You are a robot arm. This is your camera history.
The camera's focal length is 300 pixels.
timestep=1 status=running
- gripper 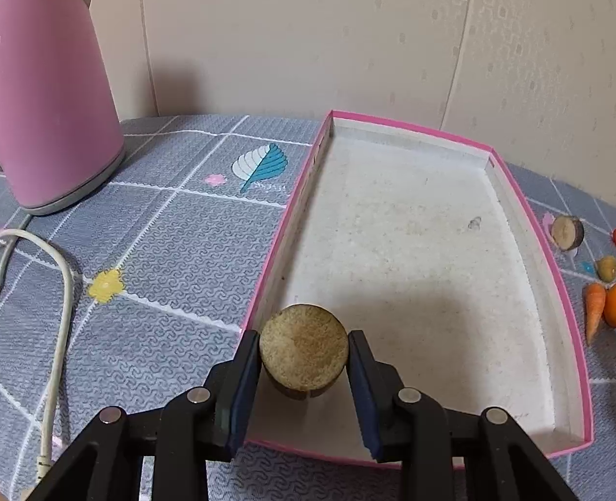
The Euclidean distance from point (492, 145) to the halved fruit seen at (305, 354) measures 36.5cm.
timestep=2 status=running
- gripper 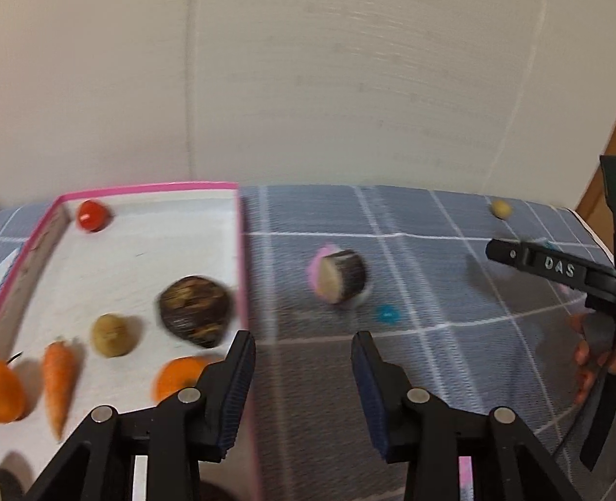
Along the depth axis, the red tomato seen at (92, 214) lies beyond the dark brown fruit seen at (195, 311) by 5.6cm.
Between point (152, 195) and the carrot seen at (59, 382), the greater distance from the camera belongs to point (152, 195).
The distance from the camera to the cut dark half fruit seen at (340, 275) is 19.1cm.
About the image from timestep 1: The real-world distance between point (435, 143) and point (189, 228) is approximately 25.4cm.
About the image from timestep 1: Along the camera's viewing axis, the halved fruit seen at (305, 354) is 10.2cm out.
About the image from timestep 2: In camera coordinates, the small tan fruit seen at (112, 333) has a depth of 14.0cm.
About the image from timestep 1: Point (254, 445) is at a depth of 11.2cm.
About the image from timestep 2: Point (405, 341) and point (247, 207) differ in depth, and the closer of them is point (405, 341).
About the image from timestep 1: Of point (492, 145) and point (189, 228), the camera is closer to point (189, 228).
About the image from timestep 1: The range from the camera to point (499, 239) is 21.1cm.
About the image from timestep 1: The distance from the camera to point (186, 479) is 4.6cm.
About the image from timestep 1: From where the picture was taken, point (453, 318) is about 16.0cm away.
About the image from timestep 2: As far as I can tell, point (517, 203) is 38.3cm from the camera.
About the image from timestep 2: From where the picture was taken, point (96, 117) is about 22.1cm away.
